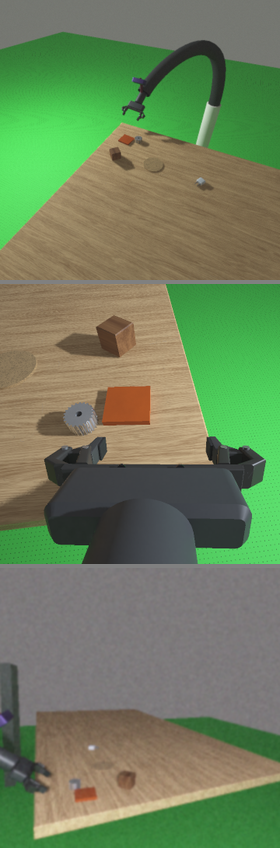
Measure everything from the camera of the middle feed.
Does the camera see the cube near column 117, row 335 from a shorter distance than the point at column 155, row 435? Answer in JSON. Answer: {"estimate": false}
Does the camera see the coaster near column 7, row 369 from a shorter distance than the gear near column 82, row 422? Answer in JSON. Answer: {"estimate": false}
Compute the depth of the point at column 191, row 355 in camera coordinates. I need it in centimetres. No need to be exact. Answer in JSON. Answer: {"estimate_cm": 153}
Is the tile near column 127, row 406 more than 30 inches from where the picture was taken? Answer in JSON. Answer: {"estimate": false}
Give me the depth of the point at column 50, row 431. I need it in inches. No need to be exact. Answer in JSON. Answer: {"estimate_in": 11}
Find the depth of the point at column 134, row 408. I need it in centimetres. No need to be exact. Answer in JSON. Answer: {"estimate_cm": 28}
